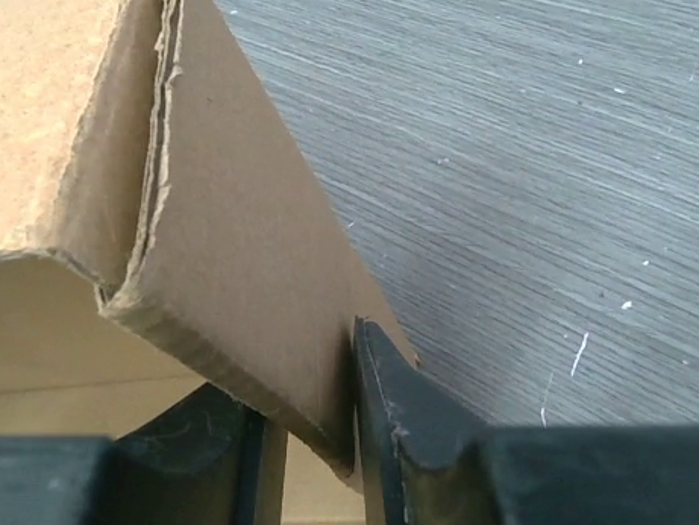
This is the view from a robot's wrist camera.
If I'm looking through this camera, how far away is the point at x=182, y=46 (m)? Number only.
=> 0.081
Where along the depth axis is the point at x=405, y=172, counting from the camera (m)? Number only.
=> 0.261
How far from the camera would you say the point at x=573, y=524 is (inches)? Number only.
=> 1.2
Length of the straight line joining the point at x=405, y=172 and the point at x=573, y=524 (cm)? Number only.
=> 23.6
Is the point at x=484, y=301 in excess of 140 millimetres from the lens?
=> Yep.
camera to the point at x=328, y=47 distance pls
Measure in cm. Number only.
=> 29.7
